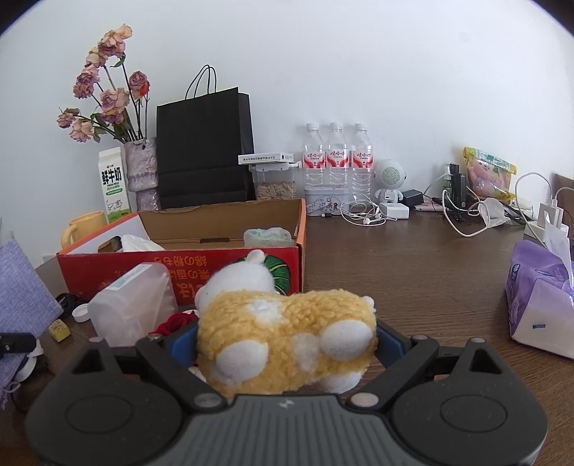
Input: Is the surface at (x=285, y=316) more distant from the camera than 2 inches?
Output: yes
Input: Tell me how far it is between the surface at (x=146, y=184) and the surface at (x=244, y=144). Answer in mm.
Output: around 299 millimetres
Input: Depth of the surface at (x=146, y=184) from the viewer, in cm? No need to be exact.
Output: around 65 centimetres
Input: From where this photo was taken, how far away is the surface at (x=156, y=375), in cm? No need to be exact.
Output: around 7 centimetres
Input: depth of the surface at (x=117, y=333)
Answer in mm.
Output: around 175 millimetres
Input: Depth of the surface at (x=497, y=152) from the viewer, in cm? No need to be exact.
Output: around 59 centimetres
